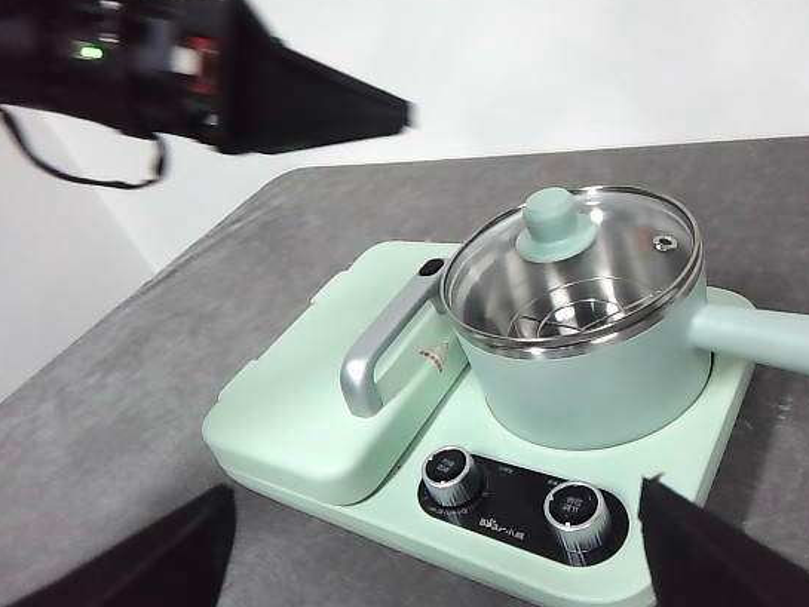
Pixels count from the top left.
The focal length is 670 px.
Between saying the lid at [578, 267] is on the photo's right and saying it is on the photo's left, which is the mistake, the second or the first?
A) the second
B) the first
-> A) the second
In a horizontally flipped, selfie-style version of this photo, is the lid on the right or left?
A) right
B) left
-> B) left
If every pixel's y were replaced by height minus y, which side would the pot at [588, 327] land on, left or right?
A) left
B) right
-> B) right
